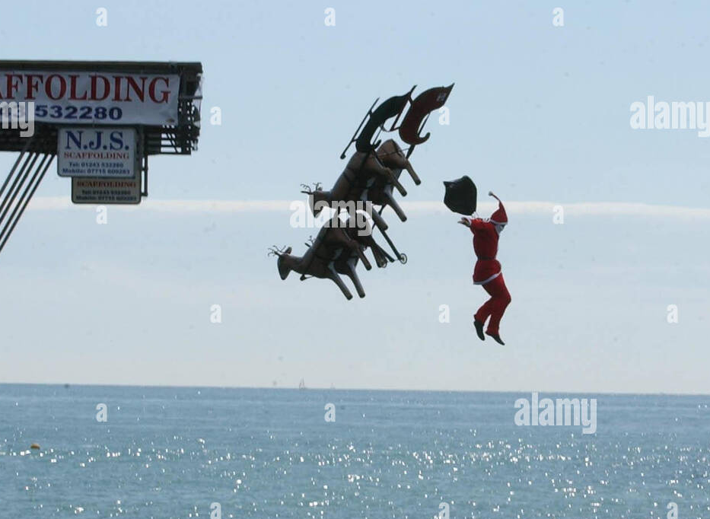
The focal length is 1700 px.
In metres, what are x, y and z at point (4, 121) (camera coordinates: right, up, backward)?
(-7.07, 2.79, -34.11)

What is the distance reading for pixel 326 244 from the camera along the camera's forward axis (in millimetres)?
20059

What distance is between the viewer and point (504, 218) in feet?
66.7

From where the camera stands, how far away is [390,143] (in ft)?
66.7

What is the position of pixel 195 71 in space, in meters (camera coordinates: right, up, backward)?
(-3.20, 3.75, -33.88)

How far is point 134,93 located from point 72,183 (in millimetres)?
2165

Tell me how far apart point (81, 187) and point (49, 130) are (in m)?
1.50

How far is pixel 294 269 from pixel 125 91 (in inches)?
562

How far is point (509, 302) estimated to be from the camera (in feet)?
67.3

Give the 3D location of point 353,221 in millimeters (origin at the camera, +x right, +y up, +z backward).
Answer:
(-18, 444, -20000)

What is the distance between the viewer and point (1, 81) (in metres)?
33.7

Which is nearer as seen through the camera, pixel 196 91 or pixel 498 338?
pixel 498 338

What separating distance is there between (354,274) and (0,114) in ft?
51.8

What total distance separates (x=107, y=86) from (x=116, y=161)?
158 centimetres

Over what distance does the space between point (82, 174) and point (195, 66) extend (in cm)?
311

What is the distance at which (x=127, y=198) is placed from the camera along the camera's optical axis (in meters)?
33.2

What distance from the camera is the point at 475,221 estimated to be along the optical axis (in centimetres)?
2025

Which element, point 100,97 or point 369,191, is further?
point 100,97

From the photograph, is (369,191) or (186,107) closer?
(369,191)

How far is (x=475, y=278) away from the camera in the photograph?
20383mm

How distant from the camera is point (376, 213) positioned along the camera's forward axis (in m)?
20.4
